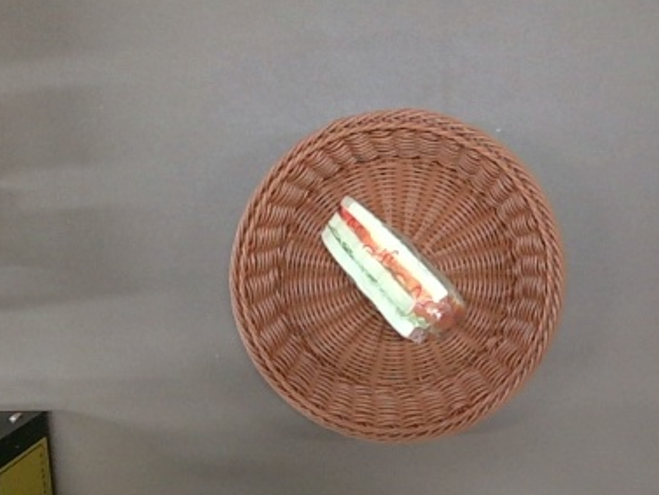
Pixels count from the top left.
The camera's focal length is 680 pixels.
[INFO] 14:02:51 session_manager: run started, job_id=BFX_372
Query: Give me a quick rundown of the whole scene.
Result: A brown wicker basket sits on a plain grey surface, with what looks like a wrapped sandwich lying inside it. Part of a black and yellow object shows in the bottom left corner.
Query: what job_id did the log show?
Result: It's BFX_372
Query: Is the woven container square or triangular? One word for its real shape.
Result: Round
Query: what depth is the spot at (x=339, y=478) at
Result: 25.0 in
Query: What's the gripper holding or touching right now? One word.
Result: Nothing
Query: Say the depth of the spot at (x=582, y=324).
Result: 24.1 in
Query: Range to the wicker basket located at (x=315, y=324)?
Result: 24.1 in
